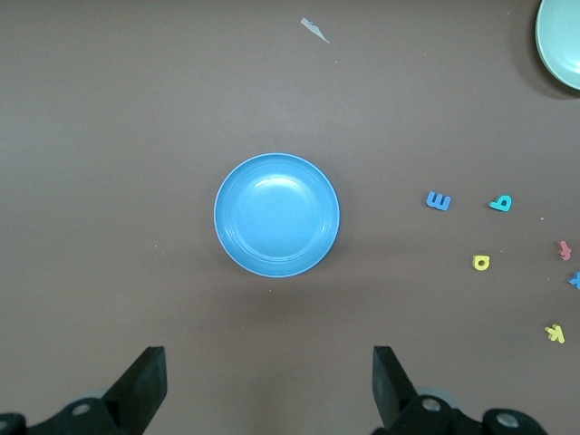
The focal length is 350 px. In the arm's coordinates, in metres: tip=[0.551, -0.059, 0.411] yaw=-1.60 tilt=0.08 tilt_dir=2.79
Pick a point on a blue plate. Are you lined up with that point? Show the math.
Blue plate: pixel (276, 215)
Where the gripper would land: (293, 217)
Gap right in the picture ~ -0.027 m
Gap up in the picture ~ 0.003 m
Picture right, in the arm's axes = (cos(yaw), sin(yaw)) = (cos(-1.60), sin(-1.60)) = (-0.029, -1.000)
Picture up, in the arm's axes = (-sin(yaw), cos(yaw)) = (1.000, -0.029)
Move = gap right * picture right + gap up * picture up = -0.027 * (-0.029, -1.000) + 0.003 * (1.000, -0.029) = (0.004, 0.027) m
Target = tip + move = (0.551, -0.059) + (0.004, 0.027) = (0.555, -0.032) m
Distance to move = sqrt(0.004**2 + 0.027**2) = 0.027 m
Lined up (within 0.02 m)? 0.027 >= 0.02, so no
